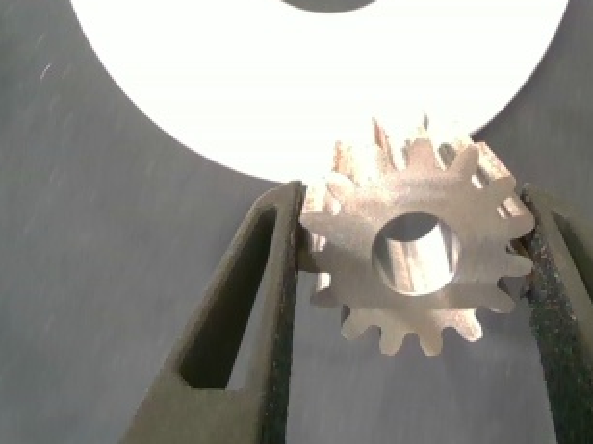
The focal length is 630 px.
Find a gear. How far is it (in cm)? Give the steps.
Position in the image: (414, 273)
Endpoints: (305, 228), (517, 254)
Apparent size = √((517 − 305)² + (254 − 228)²) = 214 px
Real size ≈ 3.7 cm
Depth = focal length × real size ÷ apparent size = 630 × 3.7 ÷ 214 = 10.9 cm
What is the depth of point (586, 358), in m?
0.083
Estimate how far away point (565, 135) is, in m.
0.184
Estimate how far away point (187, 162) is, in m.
0.181
